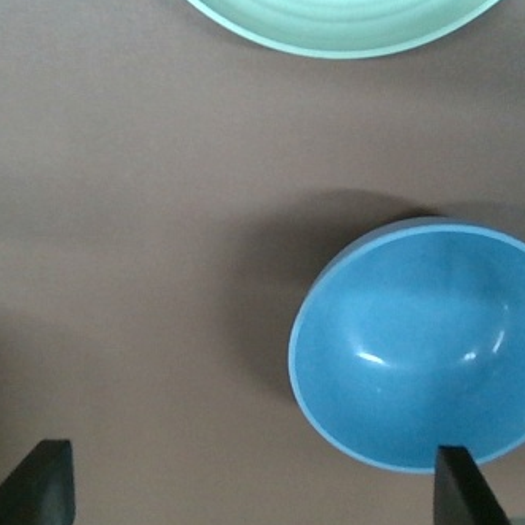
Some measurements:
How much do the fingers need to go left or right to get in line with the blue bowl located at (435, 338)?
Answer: Right 8.6 cm
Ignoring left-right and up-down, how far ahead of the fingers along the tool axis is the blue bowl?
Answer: 16.8 cm
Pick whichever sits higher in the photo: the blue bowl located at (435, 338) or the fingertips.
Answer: The blue bowl located at (435, 338)
